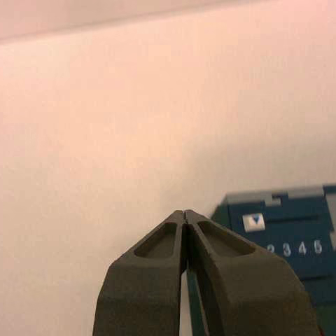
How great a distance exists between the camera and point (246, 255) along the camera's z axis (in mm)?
88

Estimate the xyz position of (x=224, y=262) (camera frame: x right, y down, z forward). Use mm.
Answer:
(16, 26, 84)

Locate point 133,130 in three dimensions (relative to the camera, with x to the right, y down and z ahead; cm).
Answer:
(-4.9, -5.3, 42.8)

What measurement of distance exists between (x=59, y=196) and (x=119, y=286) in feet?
1.14

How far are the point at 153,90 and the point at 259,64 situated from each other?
0.546 feet

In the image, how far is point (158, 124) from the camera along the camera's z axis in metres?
0.43

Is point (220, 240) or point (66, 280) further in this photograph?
point (66, 280)

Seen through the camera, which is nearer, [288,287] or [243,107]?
[288,287]

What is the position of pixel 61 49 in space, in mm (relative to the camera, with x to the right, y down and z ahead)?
(-169, -188, 478)

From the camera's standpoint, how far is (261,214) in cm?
29.5

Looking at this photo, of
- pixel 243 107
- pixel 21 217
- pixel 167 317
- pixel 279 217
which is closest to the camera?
pixel 167 317

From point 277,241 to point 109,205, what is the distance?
20.9 cm

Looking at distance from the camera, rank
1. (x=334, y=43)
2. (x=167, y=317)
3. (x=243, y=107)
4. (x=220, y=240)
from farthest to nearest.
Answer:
(x=334, y=43) → (x=243, y=107) → (x=220, y=240) → (x=167, y=317)

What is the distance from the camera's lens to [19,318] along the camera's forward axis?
0.35m

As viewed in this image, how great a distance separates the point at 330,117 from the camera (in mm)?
430

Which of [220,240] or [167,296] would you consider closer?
[167,296]

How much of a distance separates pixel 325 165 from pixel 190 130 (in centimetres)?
18.7

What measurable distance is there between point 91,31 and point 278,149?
1.136ft

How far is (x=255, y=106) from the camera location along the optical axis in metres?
0.44

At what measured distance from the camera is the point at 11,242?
37.8 cm

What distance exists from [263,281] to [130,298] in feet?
0.11

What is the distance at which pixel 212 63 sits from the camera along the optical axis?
464 millimetres

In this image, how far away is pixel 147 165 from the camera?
409 millimetres
